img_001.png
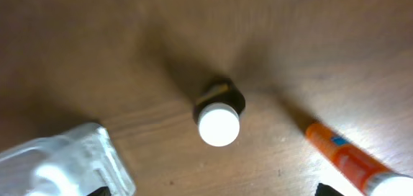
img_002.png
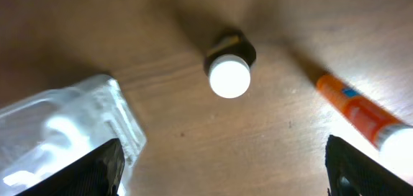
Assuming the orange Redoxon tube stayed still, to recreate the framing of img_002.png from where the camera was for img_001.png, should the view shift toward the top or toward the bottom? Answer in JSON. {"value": "toward the bottom"}
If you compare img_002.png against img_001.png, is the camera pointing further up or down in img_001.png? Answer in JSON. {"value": "up"}
